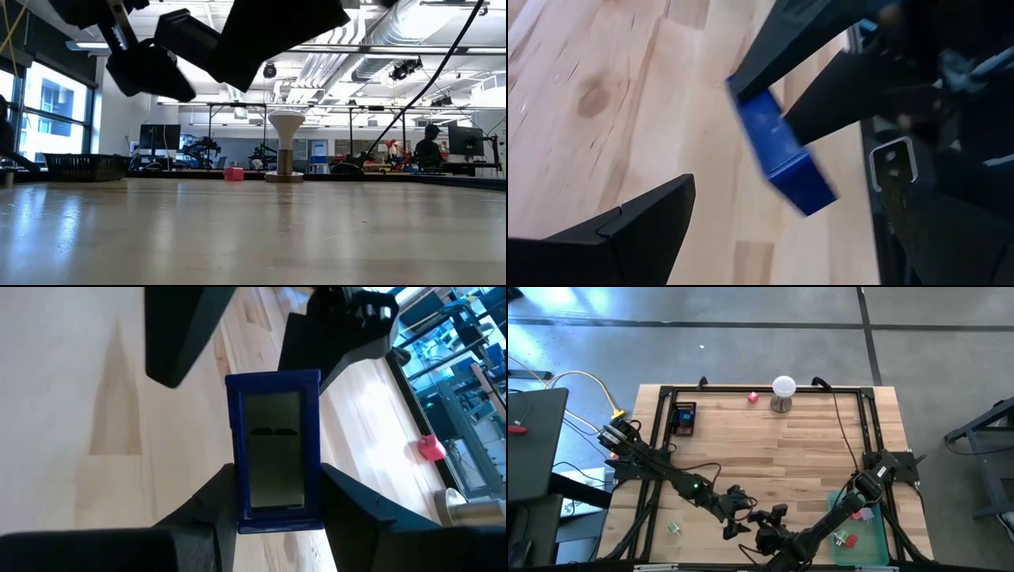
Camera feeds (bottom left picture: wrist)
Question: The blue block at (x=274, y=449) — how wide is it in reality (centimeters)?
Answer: Approx. 3.3 centimeters

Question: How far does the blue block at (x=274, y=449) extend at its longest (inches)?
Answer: Approx. 2.4 inches

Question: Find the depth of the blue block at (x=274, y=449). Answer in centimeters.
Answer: Approx. 9.8 centimeters

